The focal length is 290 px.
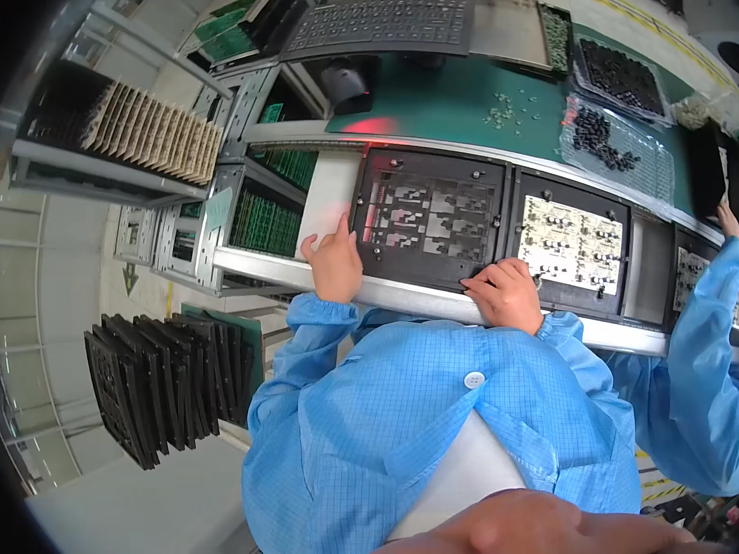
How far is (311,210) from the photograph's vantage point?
63.0cm

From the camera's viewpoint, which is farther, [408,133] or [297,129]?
[297,129]

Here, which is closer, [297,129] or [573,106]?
[573,106]

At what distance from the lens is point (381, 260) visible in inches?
18.77

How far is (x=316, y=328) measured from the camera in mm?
431

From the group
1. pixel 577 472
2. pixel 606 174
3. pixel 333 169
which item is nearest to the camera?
pixel 577 472

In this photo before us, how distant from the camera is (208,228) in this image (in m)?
0.630

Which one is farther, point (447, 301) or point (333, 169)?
point (333, 169)

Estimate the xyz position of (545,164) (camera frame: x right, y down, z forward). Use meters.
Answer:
(0.301, -0.198, 0.396)

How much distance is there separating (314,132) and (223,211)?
0.298 meters

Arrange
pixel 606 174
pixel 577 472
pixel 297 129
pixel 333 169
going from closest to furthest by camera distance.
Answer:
pixel 577 472 < pixel 606 174 < pixel 297 129 < pixel 333 169

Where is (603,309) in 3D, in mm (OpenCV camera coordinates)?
(409, 58, 373)

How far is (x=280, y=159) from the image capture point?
77.1 cm

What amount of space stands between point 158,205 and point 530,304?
3.287 ft

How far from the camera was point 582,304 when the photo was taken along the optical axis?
38.4cm

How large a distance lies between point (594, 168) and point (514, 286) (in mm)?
297

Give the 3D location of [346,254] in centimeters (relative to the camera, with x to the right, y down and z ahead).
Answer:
(-3.6, -3.5, 44.3)

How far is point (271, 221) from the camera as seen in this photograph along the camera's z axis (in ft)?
2.921

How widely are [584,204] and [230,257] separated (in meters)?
0.722

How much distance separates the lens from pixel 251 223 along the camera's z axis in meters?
0.798

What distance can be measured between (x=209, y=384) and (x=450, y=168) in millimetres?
721

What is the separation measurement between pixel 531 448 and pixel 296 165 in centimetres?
94.5

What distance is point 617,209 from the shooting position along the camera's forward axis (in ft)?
1.202
